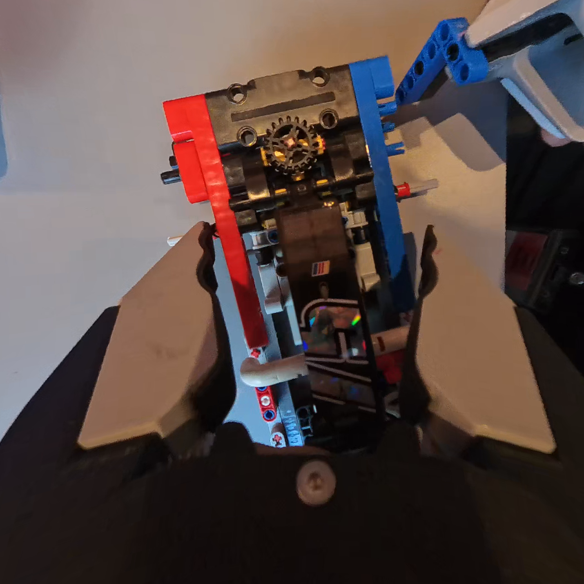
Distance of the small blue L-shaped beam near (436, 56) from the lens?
approximately 102 mm
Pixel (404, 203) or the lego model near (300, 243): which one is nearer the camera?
the lego model near (300, 243)
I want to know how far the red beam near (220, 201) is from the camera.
approximately 128 mm
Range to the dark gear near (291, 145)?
approximately 119 mm
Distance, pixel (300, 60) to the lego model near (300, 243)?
approximately 108 mm
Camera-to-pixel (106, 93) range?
approximately 163 mm
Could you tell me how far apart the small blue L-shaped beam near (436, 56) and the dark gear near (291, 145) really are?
approximately 60 mm
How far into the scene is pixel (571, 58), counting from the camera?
approximately 118 mm
